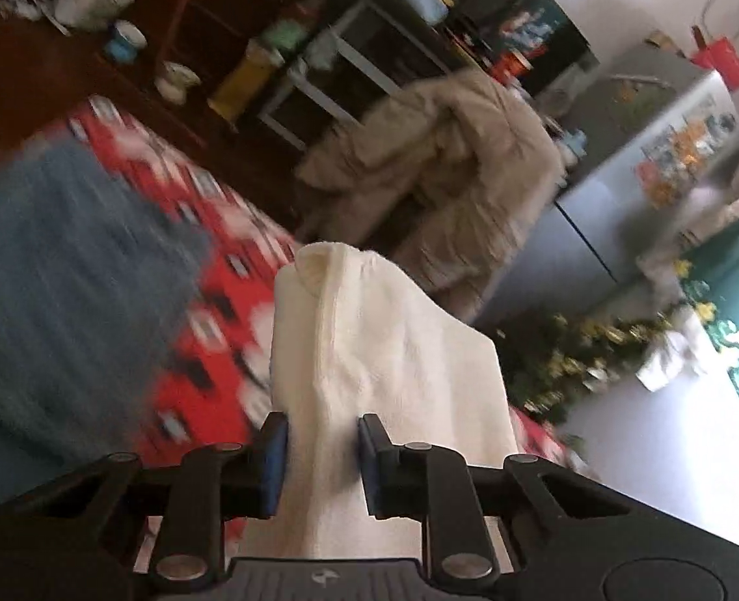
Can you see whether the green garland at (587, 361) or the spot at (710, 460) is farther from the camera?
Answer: the green garland at (587, 361)
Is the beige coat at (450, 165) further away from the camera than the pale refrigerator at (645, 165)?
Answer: no
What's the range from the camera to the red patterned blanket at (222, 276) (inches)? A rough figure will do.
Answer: 16 inches
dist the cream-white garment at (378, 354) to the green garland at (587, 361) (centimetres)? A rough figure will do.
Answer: 166 centimetres
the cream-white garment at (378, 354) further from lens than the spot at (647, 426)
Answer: no
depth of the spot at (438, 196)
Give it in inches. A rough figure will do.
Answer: 47 inches
